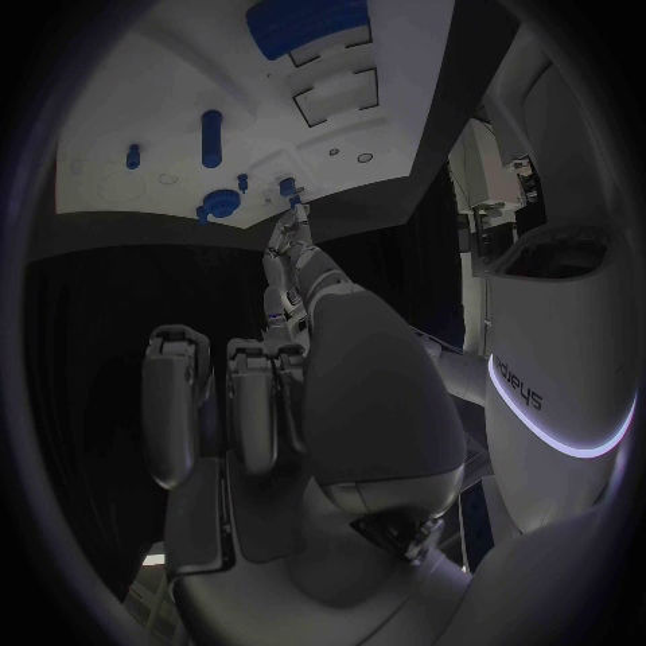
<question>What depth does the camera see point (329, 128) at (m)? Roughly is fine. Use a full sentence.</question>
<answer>The camera is separated from point (329, 128) by 0.15 meters.</answer>
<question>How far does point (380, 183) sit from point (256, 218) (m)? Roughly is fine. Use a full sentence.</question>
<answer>The vector from point (256, 218) to point (380, 183) has a length of 0.27 meters.</answer>
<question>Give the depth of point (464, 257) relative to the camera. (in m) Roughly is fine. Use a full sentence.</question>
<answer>Point (464, 257) lies at roughly 1.97 meters from the camera.</answer>
